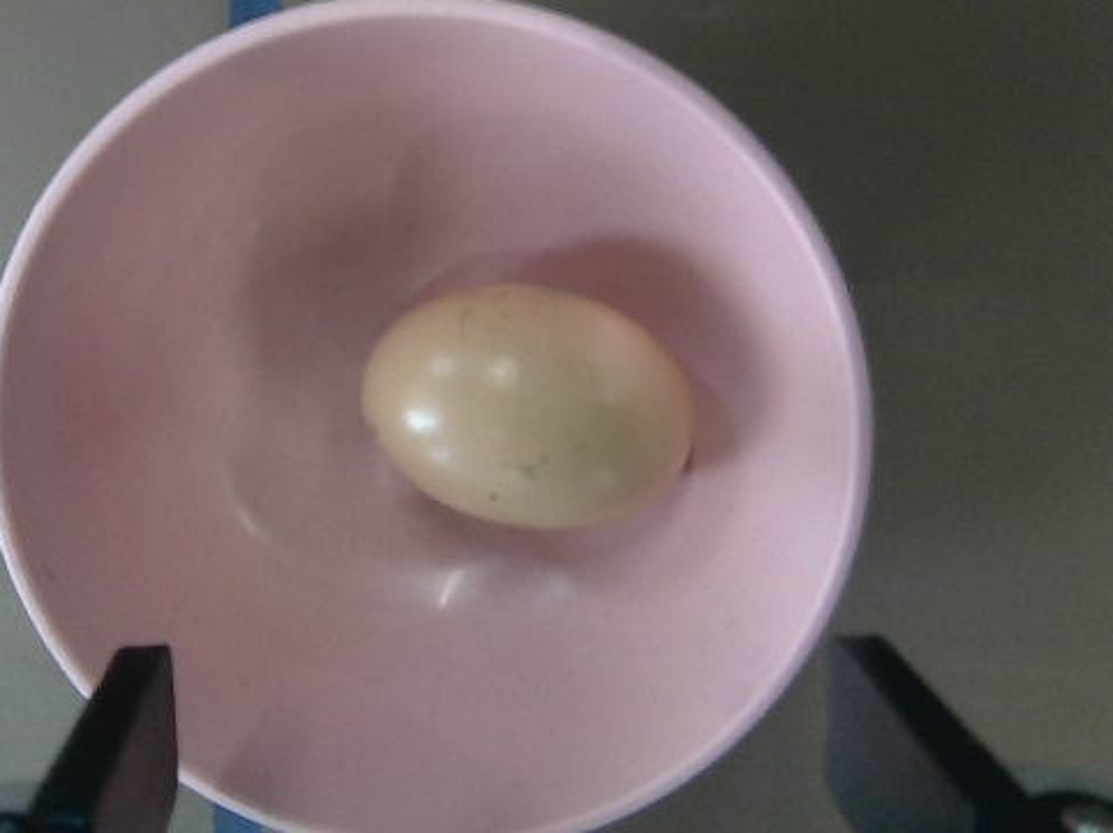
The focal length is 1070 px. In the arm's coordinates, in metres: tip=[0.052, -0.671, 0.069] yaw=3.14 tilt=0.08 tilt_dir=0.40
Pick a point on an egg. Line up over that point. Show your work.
Egg: pixel (527, 404)
Going straight down, the gripper lands at: (489, 533)
Offset right in the picture ≈ 0.006 m
Offset up in the picture ≈ 0.034 m
Picture right, in the arm's axes = (cos(yaw), sin(yaw)) = (cos(3.14), sin(3.14)) = (-1.000, 0.002)
Picture up, in the arm's axes = (-sin(yaw), cos(yaw)) = (-0.002, -1.000)
Move = offset right × picture right + offset up × picture up = 0.006 × (-1.000, 0.002) + 0.034 × (-0.002, -1.000) = (-0.006, -0.034) m
Target = tip + move = (0.052, -0.671) + (-0.006, -0.034) = (0.046, -0.705) m
Length of the move = √((-0.006)² + (-0.034)²) = 0.035 m
Lined up before moving (within 0.02 m)? 0.035 ≥ 0.02, so no
